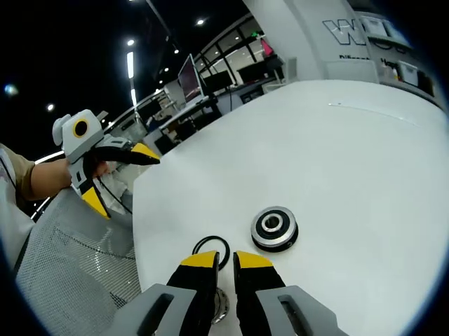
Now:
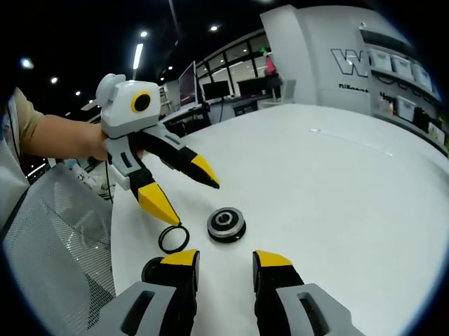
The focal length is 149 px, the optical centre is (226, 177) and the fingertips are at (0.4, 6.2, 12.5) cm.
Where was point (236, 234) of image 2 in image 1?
[289, 241]
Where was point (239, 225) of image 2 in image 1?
[292, 230]
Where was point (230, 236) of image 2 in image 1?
[282, 244]
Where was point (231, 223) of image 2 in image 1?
[283, 228]
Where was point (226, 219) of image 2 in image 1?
[275, 223]
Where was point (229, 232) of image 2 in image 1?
[281, 240]
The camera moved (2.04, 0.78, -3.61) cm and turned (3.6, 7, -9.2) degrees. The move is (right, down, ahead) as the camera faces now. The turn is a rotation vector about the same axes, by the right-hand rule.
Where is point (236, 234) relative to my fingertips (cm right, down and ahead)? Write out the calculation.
In image 1: (289, 241)
Lens distortion: too large to triangulate
Depth by eye ≈ 15.2 cm
Right of the camera ≈ 1.1 cm
Down from the camera ≈ 6.2 cm
From the fingertips = (right, down, depth) − fingertips = (1.1, 6.2, 15.2) − (0.4, 6.2, 12.5) = (0.7, 0.0, 2.7) cm
Between the fingers? no
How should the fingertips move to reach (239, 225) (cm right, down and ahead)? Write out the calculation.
In image 1: (292, 230)
Lens distortion: too large to triangulate
Depth by eye ≈ 15.3 cm
Right of the camera ≈ 1.4 cm
Down from the camera ≈ 5.2 cm
From the fingertips = (right, down, depth) − fingertips = (1.4, 5.2, 15.3) − (0.4, 6.2, 12.5) = (1.0, -1.0, 2.8) cm
Between the fingers? no
